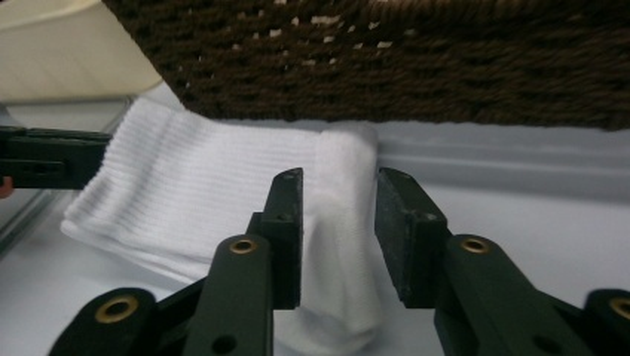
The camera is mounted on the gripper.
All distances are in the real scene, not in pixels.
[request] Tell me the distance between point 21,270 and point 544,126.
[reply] Just about 10.9 inches.
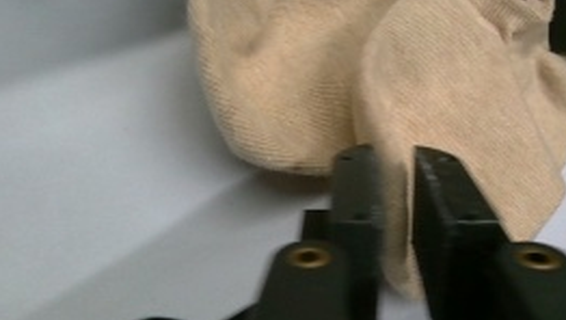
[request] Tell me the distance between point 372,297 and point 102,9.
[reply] Just about 4.1 inches.
